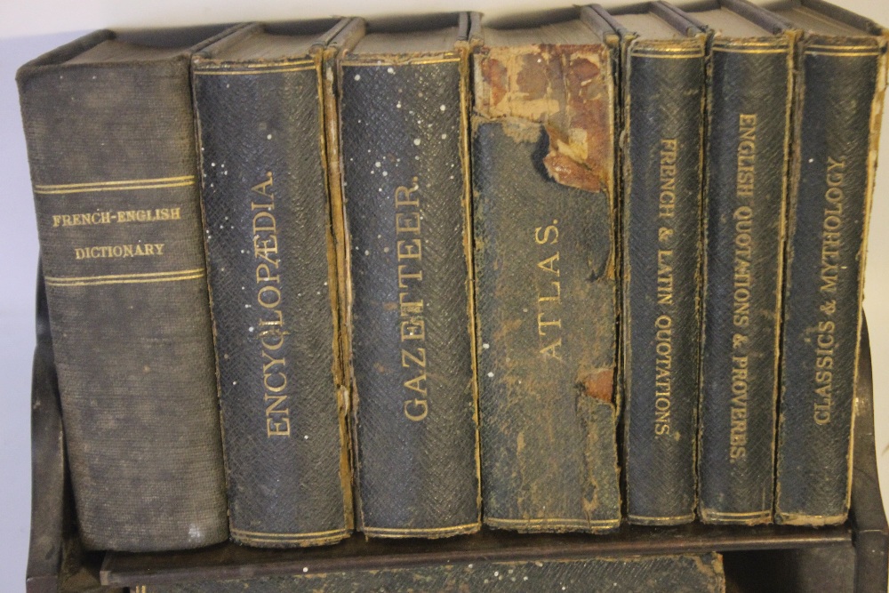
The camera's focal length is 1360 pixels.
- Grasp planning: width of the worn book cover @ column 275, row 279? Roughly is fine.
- 4 centimeters wide.
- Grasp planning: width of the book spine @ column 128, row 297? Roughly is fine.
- 5 centimeters wide.
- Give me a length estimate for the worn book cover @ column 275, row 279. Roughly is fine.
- 15 centimeters or so.
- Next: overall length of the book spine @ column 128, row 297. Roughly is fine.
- Around 15 centimeters long.
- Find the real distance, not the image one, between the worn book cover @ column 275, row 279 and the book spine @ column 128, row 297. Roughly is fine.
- Roughly 4 centimeters in a straight line.
